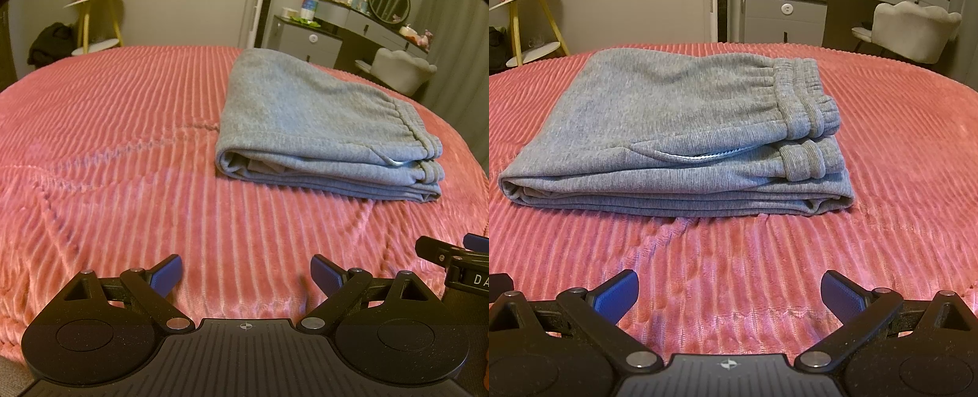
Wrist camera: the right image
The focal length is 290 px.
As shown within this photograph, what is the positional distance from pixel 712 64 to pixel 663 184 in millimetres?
177

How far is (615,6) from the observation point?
141.5 centimetres

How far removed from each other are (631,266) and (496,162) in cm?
25.6

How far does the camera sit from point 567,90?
0.301 meters

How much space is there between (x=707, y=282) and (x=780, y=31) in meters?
1.355

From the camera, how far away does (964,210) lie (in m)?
0.247

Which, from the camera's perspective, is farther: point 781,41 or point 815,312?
point 781,41

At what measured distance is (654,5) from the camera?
4.787ft

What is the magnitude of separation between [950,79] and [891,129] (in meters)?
0.392

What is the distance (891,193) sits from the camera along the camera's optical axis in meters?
0.257

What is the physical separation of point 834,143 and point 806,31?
1284 mm

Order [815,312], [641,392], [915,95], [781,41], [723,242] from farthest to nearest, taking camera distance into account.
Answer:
[781,41] > [915,95] > [723,242] > [815,312] > [641,392]

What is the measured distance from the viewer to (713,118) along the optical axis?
25.3 centimetres

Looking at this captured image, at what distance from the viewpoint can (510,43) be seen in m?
1.239

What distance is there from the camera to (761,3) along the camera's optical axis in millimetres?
1127

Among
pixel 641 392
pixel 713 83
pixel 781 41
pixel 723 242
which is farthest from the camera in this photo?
pixel 781 41

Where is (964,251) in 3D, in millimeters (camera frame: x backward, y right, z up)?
(-209, 217, -48)

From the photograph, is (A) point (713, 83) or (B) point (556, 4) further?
(B) point (556, 4)

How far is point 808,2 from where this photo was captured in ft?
3.674

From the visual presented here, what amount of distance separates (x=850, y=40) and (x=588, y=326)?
1627 mm

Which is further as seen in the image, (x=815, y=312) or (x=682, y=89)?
(x=682, y=89)

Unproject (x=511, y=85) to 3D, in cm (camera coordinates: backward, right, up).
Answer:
(-44.7, -46.2, 23.9)

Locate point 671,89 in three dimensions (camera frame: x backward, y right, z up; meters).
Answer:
(-0.312, -0.070, 0.124)
